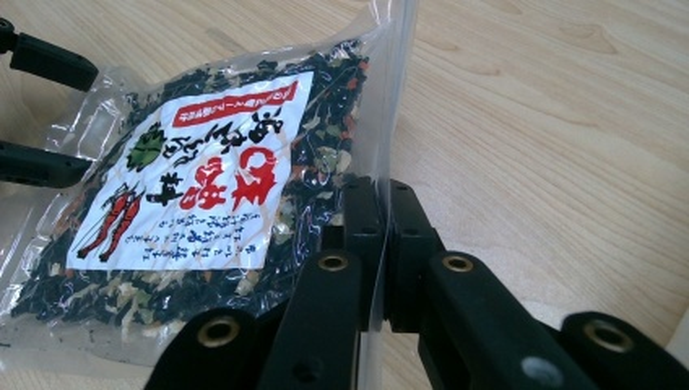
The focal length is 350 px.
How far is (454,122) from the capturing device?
8.29 inches

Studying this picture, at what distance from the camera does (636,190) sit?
7.21 inches

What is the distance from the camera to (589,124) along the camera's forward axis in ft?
0.665

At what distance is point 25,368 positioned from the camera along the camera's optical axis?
0.169m

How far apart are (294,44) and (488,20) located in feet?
0.450

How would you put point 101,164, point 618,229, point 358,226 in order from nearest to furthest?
point 358,226 < point 618,229 < point 101,164

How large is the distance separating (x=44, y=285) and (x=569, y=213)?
0.874ft

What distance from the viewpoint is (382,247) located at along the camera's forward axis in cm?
8.2

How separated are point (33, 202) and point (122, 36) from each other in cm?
14.5

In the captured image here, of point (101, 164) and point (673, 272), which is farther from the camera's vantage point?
point (101, 164)

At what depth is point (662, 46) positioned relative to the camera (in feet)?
0.733

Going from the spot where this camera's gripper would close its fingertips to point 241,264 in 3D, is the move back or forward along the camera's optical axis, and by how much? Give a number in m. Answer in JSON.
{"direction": "forward", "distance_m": 0.042}

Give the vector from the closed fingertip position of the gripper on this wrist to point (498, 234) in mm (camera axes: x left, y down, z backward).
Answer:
(-69, 14, -66)

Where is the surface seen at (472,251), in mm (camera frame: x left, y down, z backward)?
(-64, 28, -176)

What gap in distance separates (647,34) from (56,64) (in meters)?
0.376

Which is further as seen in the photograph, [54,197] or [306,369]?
[54,197]

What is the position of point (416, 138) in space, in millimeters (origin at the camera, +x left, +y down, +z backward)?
(-43, -33, -208)

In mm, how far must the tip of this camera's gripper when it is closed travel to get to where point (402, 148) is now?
102

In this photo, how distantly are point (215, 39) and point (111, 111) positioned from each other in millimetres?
89

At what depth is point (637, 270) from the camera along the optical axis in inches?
6.54

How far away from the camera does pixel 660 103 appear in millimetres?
205

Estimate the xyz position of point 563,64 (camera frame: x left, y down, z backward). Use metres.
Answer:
(-0.140, -0.083, -0.224)

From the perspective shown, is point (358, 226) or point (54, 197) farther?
point (54, 197)

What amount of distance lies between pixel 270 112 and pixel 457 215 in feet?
0.367

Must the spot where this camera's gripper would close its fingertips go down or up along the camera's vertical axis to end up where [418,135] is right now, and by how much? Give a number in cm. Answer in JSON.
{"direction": "up", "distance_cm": 4.1}

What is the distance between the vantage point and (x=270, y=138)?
0.590 ft

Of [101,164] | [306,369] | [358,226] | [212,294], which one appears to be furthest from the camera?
[101,164]
